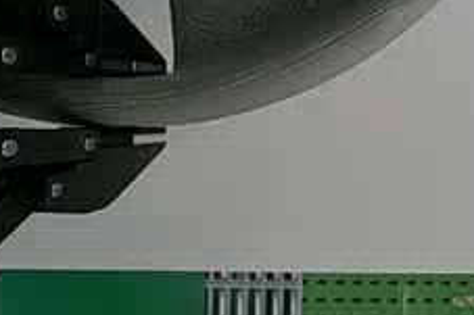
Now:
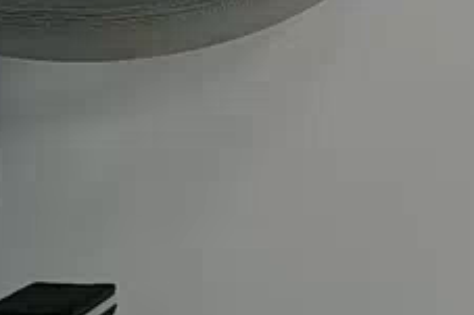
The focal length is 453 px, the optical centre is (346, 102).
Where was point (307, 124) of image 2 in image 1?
[299, 119]
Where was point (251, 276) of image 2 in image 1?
[261, 206]
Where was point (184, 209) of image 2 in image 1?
[224, 165]
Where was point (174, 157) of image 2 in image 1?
[220, 134]
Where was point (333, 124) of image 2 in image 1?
[315, 119]
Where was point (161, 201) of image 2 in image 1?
[212, 159]
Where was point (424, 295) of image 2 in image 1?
[365, 226]
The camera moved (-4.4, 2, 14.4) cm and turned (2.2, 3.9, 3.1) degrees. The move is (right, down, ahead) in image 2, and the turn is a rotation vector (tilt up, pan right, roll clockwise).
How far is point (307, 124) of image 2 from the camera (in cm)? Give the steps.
Match in image 1: (299, 119)
Lens distortion: small
Corrected for the turn = (299, 119) rotated by (-2.2, -3.9, -3.1) degrees = (269, 140)
Parallax in x = 269 - 307 = -38 px
Pixels from centre = 269 - 346 = -77 px
Depth = (focal length · move right - pixels from centre · move ahead) / parallax = (453 · (-4.4) - (-77) · 14.4) / (-38) = (-1993.2 - (-1108.8)) / (-38) = -884.4 / (-38) = 23.3 cm
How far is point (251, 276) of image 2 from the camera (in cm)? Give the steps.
Match in image 1: (261, 206)
Lens distortion: small
Corrected for the turn = (261, 206) rotated by (-2.2, -3.9, -3.1) degrees = (234, 232)
Parallax in y = 232 - 276 = -44 px
Pixels from centre = 232 - 102 = 130 px
Depth = (focal length · move down - pixels from centre · move ahead) / parallax = (453 · 2 - 130 · 14.4) / (-44) = (906 - 1872) / (-44) = -966 / (-44) = 22.0 cm
